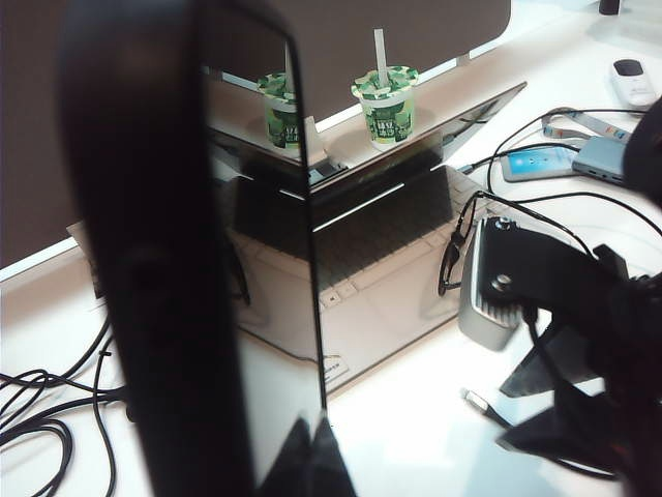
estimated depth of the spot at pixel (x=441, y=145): 497 mm
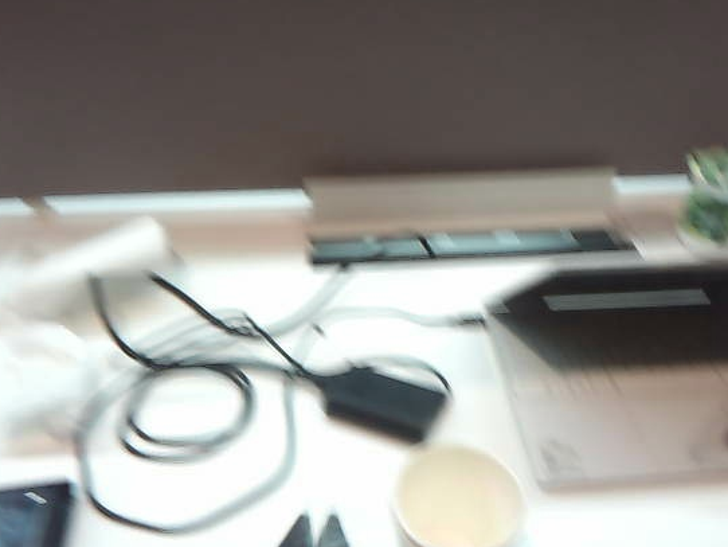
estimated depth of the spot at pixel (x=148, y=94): 667 mm
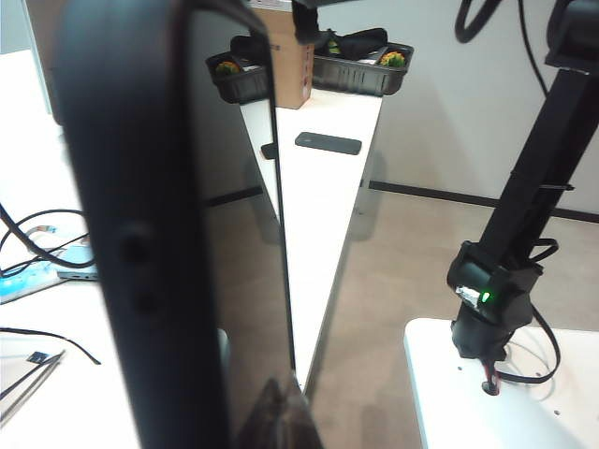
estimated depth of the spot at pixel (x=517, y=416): 462 mm
